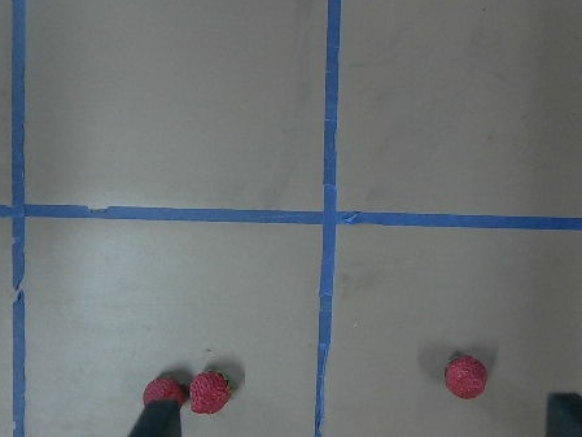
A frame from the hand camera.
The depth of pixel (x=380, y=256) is 47.3 centimetres.
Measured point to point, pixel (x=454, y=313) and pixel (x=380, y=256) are 7.5 centimetres apart.
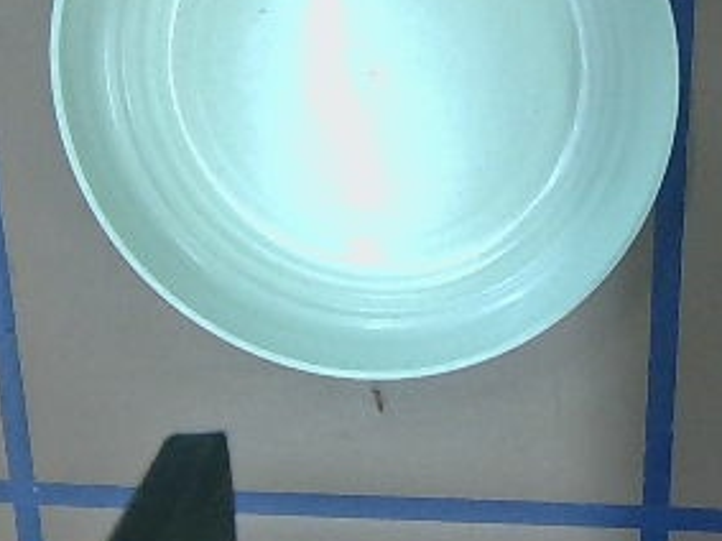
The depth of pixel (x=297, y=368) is 44.1 centimetres.
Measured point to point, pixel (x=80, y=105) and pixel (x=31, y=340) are 10.4 centimetres apart.
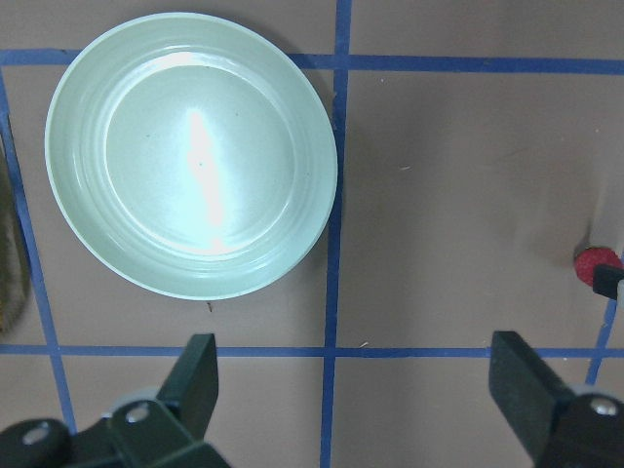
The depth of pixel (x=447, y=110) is 32.4 centimetres.
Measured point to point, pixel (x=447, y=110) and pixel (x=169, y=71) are 19.3 centimetres apart.
